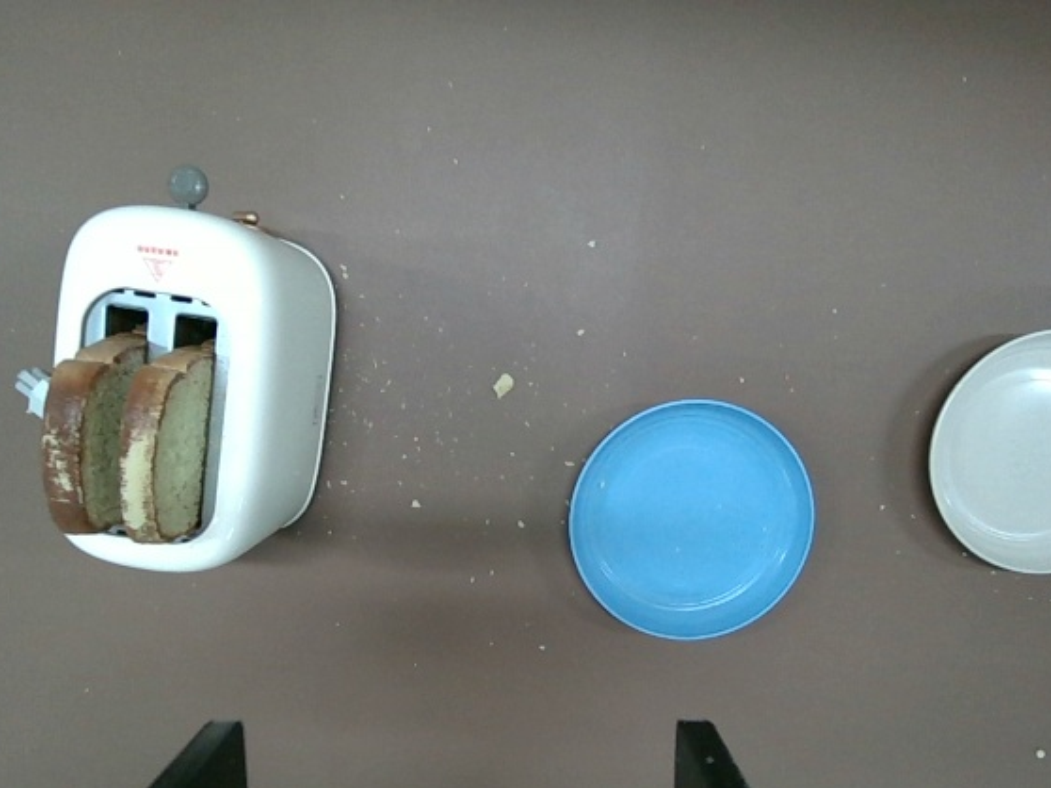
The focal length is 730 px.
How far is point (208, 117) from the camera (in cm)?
56.6
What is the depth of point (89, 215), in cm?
57.7
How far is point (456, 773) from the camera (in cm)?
65.0
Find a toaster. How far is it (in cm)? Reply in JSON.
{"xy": [183, 274], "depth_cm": 42.6}
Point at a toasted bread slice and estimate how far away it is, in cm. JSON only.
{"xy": [85, 394], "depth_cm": 37.4}
